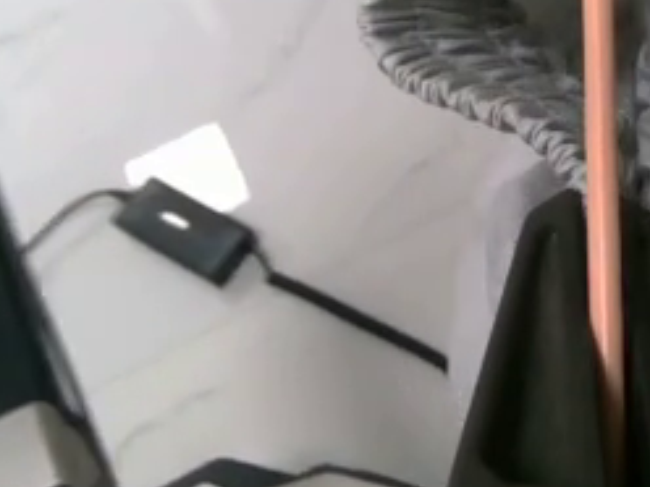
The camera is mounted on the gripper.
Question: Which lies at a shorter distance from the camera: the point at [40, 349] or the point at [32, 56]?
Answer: point at [40, 349]

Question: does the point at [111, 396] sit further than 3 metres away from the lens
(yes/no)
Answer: No.

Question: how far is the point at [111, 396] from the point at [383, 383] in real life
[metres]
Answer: 0.39

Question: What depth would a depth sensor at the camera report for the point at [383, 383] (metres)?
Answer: 1.21

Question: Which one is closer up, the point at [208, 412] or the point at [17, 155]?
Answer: point at [208, 412]

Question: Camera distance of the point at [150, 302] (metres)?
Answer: 1.35

